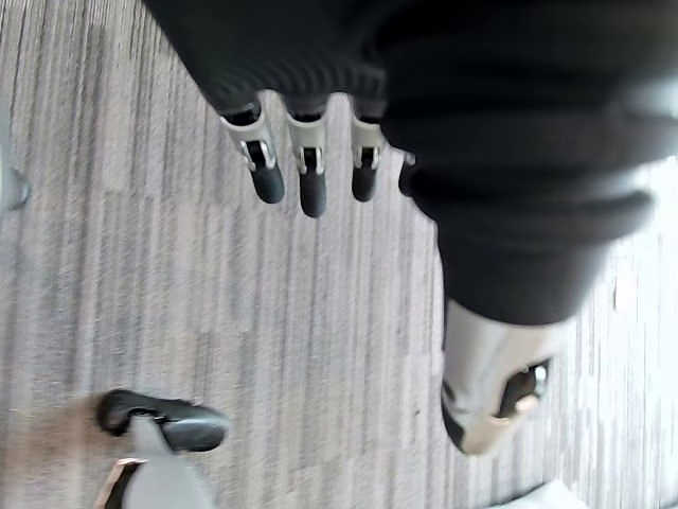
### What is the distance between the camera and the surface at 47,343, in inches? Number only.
18.2

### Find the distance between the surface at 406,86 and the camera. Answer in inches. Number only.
2.2

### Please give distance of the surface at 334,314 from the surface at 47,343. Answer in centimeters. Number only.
45.1

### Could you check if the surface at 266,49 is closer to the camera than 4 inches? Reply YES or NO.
YES

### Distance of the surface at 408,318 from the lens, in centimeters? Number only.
74.6

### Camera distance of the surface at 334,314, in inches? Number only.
26.1

